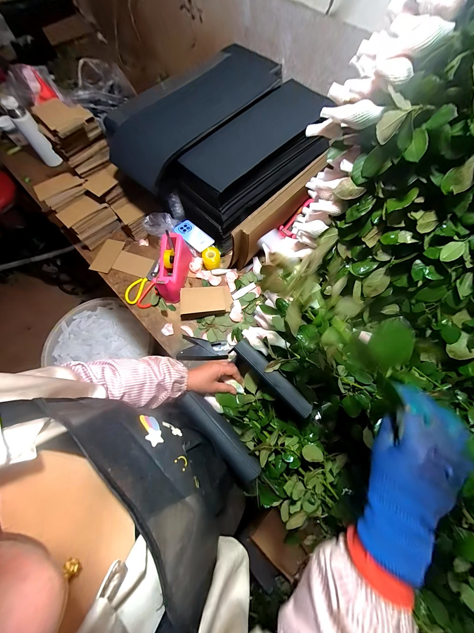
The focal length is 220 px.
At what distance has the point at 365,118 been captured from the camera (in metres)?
0.348

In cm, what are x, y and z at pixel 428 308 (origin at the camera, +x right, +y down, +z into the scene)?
(41.4, -1.8, 46.4)

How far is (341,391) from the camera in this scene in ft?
1.581

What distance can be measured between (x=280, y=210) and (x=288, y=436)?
0.608 metres

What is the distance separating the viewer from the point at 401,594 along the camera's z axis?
0.219 metres

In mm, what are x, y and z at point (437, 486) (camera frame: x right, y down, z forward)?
(207, 176, 224)

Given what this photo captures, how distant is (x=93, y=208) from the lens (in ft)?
2.391

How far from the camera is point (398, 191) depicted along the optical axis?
40.6cm

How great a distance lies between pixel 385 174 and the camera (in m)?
0.394

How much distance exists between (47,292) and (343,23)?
83.27 inches

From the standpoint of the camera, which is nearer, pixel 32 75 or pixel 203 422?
pixel 203 422

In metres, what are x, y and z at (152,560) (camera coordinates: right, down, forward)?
(-0.075, 0.215, 0.196)

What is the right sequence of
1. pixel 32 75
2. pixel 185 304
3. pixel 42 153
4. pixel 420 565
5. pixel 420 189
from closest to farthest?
pixel 420 565 < pixel 420 189 < pixel 185 304 < pixel 32 75 < pixel 42 153

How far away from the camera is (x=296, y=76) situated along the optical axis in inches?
29.49

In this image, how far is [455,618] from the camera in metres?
0.409

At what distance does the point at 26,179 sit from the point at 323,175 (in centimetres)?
121.0

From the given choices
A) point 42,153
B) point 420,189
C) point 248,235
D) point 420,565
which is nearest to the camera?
point 420,565

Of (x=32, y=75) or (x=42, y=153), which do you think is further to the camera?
(x=42, y=153)

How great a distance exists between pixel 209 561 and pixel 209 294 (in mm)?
589

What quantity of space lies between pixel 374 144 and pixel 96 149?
0.785 metres

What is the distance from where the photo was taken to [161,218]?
0.739 meters

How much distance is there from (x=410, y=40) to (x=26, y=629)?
0.631 m

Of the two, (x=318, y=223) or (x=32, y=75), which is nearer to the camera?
(x=318, y=223)
